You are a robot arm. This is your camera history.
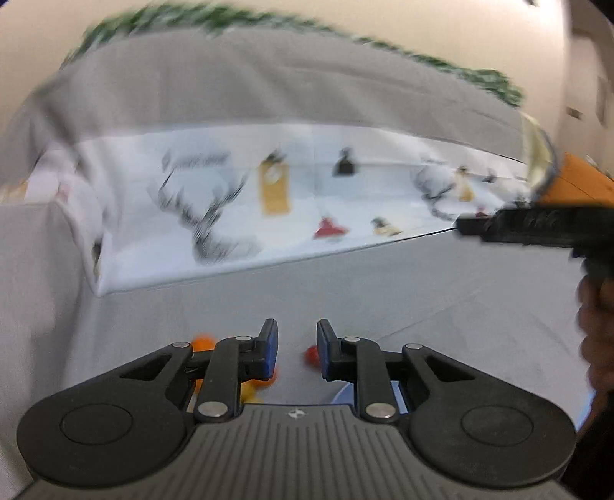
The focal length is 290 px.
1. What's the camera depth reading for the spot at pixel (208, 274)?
18.1 inches
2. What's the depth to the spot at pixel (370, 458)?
1.8 inches
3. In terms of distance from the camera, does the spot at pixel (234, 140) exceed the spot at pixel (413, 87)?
no
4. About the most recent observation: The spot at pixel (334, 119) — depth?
22.8 inches
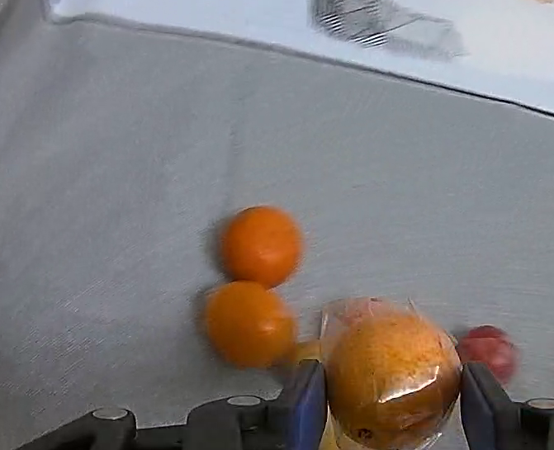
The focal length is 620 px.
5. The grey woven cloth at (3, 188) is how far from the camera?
12.0 inches
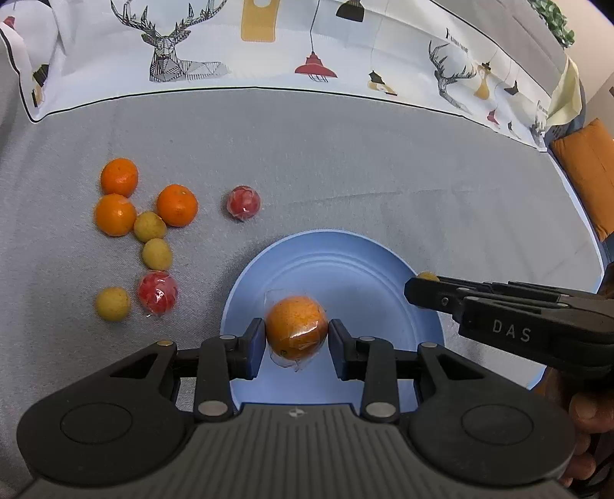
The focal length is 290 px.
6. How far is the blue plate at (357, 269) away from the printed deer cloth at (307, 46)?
16.5 inches
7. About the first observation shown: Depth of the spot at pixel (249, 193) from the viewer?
22.5 inches
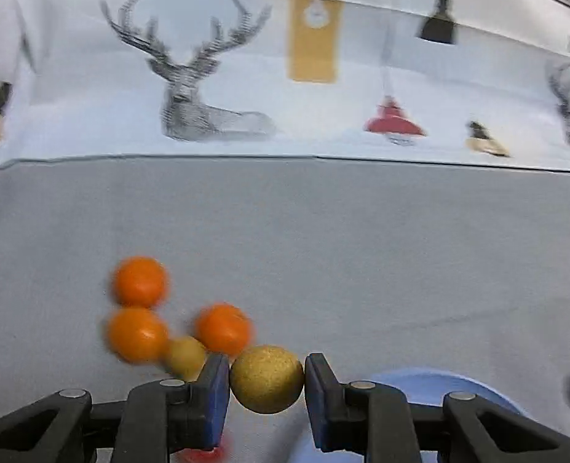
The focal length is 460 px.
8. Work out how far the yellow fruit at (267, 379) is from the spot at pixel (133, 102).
17.1 inches
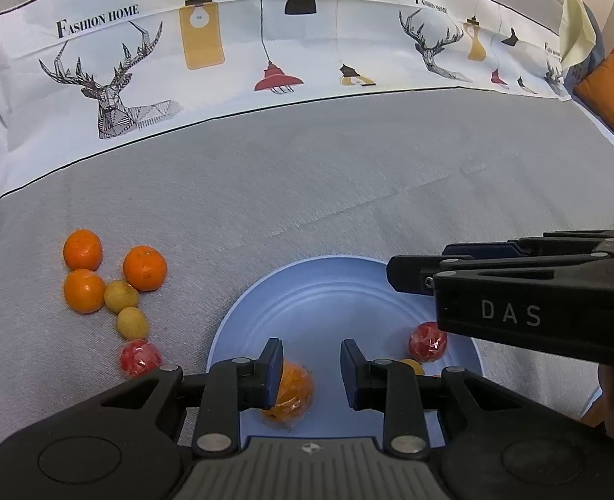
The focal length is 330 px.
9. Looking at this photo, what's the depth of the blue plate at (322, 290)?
10.4 inches
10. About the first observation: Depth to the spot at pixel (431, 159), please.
27.8 inches
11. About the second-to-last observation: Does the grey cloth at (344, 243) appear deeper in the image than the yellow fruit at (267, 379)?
yes
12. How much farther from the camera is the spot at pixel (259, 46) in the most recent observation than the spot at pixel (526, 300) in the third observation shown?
13.9 inches
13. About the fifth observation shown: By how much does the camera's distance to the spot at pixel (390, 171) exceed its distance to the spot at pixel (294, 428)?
6.9 inches
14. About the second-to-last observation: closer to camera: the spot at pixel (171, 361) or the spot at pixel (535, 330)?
the spot at pixel (171, 361)
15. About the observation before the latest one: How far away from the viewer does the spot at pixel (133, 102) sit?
19.1 inches
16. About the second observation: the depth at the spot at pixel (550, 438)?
3.3 inches
